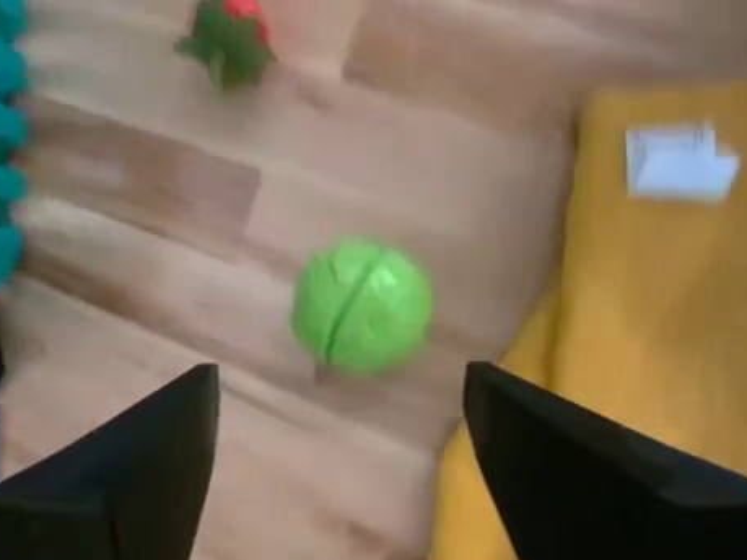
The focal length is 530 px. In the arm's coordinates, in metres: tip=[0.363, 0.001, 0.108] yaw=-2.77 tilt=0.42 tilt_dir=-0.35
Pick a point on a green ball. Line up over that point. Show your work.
Green ball: at (362, 311)
Spot straight below the gripper: (402, 328)
Offset right in the picture ≈ -0.013 m
Offset up in the picture ≈ 0.006 m
Picture right, in the arm's axes = (cos(yaw), sin(yaw)) = (cos(-2.77), sin(-2.77)) = (-0.932, -0.363)
Picture up, in the arm's axes = (-sin(yaw), cos(yaw)) = (0.363, -0.932)
Move = offset right * picture right + offset up * picture up = -0.013 * (-0.932, -0.363) + 0.006 * (0.363, -0.932) = (0.014, -0.001) m
New position = tip + move = (0.363, 0.001) + (0.014, -0.001) = (0.377, 0.000) m
Distance to move = sqrt(0.014^2 + (-0.001)^2) = 0.014 m
Lined up already (within 0.02 m)? 0.014 < 0.02, so yes
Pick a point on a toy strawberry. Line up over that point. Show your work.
Toy strawberry: at (228, 41)
Spot straight below the gripper: (402, 328)
Offset right in the picture ≈ -0.067 m
Offset up in the picture ≈ 0.104 m
Picture right, in the arm's axes = (cos(yaw), sin(yaw)) = (cos(-2.77), sin(-2.77)) = (-0.932, -0.363)
Picture up, in the arm's axes = (-sin(yaw), cos(yaw)) = (0.363, -0.932)
Move = offset right * picture right + offset up * picture up = -0.067 * (-0.932, -0.363) + 0.104 * (0.363, -0.932) = (0.100, -0.073) m
New position = tip + move = (0.363, 0.001) + (0.100, -0.073) = (0.463, -0.072) m
Distance to move = sqrt(0.100^2 + (-0.073)^2) = 0.124 m
Lined up already (within 0.02 m)? 0.124 >= 0.02, so no
